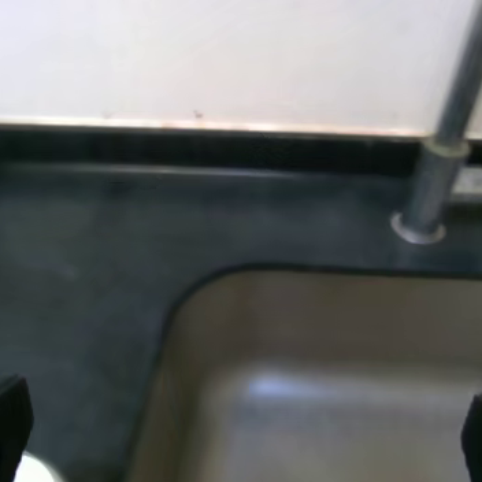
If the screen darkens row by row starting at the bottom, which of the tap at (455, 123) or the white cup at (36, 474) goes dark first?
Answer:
The white cup.
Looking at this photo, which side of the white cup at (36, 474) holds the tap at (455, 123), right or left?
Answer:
Right.
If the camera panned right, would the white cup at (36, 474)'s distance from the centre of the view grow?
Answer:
Yes.
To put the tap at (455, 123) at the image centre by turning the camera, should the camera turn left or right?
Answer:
Right.
